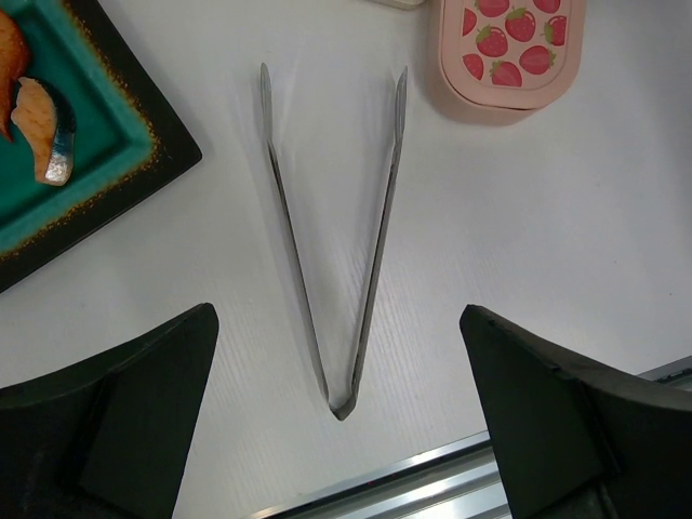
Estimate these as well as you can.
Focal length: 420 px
Would tapping the pink lunch box at x=505, y=56 from the left move it closer to the middle of the image?
Answer: No
Which half of the photo should I crop off to keep the pink lunch box at x=505, y=56, right or left?
Answer: Left
